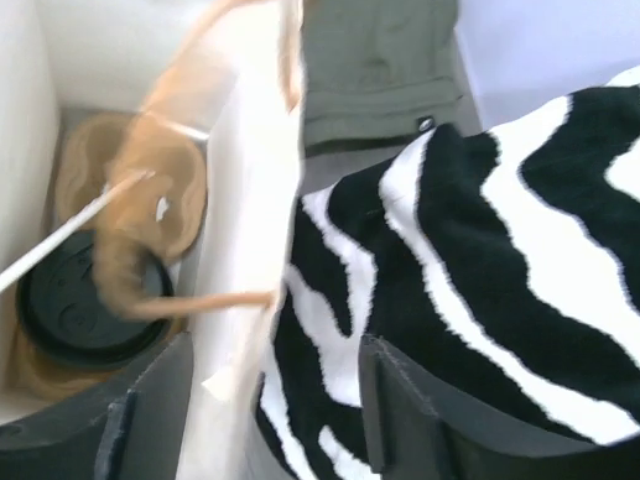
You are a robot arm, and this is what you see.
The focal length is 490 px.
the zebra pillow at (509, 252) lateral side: Right
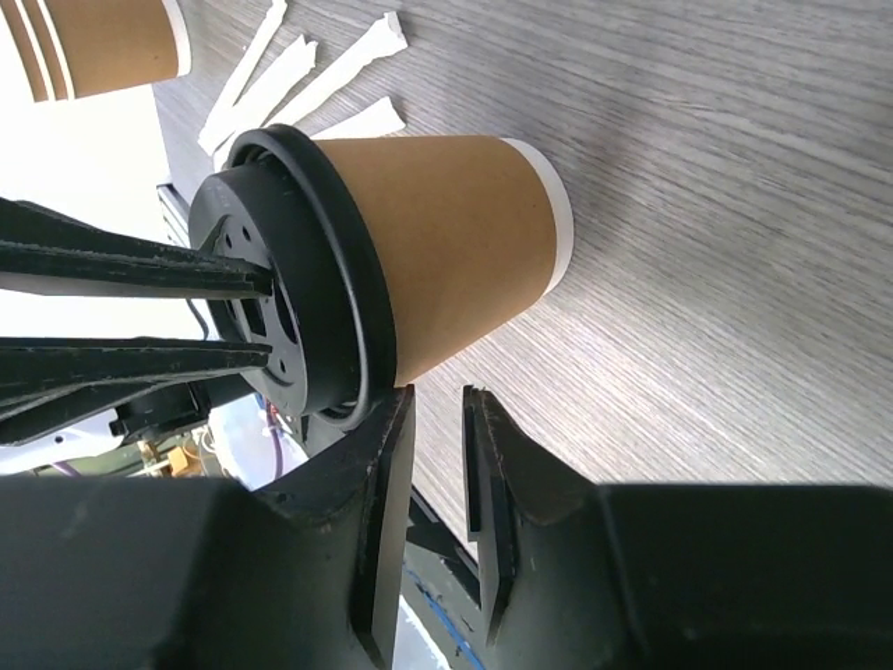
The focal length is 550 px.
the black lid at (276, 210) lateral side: Left
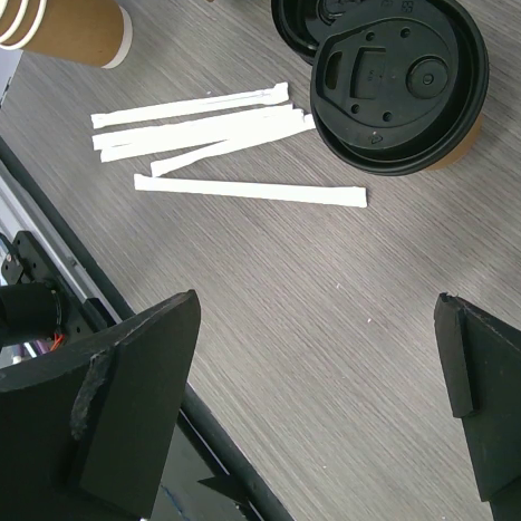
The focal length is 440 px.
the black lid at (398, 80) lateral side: Right
